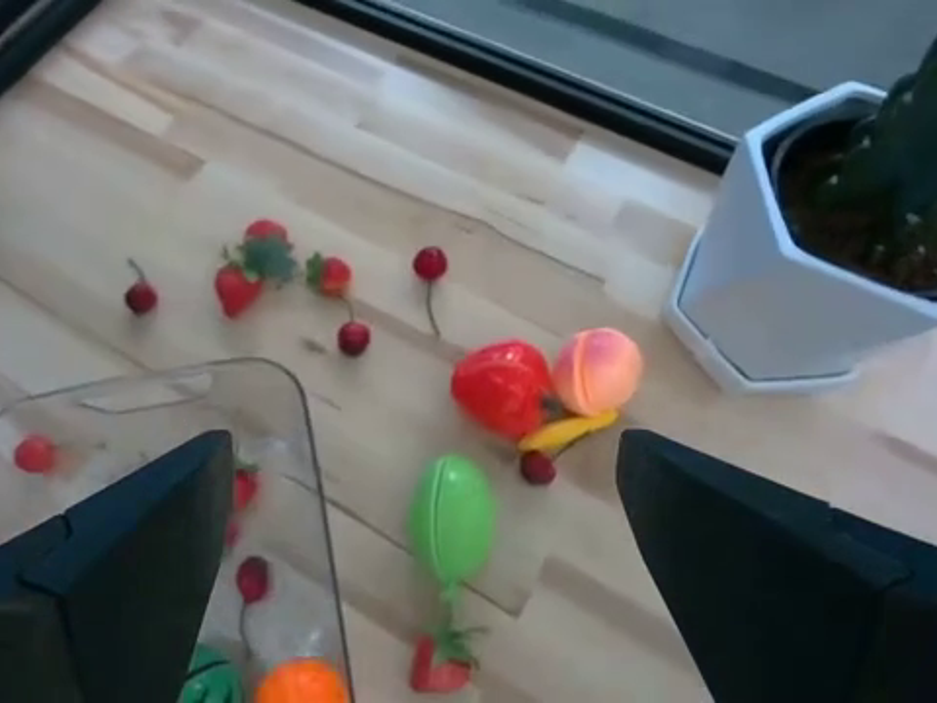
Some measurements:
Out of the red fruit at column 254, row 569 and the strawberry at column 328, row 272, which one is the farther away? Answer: the strawberry
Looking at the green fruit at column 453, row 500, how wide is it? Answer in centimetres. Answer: 4.8 centimetres
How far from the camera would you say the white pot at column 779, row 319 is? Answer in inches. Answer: 13.4 inches
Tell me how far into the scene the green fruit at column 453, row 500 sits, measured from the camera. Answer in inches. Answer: 14.0 inches
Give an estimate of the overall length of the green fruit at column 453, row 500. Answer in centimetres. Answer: 7.1 centimetres
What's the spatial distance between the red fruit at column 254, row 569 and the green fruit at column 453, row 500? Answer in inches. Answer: 4.9 inches
